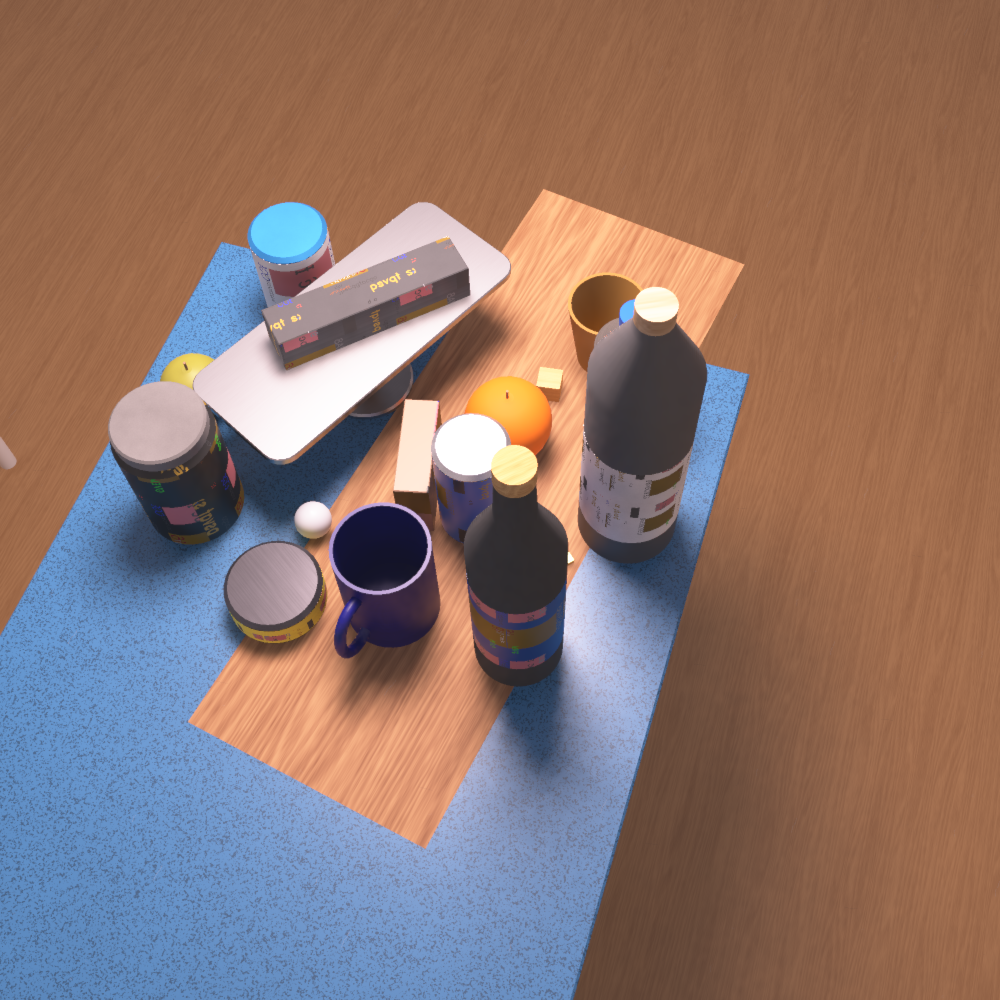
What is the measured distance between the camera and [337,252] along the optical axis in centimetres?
235.3

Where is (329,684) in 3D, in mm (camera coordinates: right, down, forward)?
(-144, 156, 1047)

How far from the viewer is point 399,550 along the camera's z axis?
1.07 m

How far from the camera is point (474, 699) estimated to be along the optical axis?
3.405 ft

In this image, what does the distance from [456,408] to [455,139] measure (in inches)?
57.30

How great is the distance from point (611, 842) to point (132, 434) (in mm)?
503

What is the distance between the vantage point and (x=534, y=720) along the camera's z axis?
102.8 cm

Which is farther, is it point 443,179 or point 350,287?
point 443,179

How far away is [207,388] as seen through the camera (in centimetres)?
108.4

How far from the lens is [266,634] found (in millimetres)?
1045

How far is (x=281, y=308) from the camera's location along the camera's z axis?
1.08m

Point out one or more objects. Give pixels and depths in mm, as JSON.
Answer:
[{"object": "box", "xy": [417, 460], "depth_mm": 1069}, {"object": "can", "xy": [275, 592], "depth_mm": 1051}]

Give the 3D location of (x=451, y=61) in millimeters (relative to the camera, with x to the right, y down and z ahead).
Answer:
(-101, -917, 2596)

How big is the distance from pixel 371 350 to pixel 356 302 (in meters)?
0.05

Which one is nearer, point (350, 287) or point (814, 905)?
point (350, 287)

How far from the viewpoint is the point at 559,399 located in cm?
118.0

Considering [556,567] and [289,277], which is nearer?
[556,567]

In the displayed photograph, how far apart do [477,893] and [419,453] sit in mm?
366
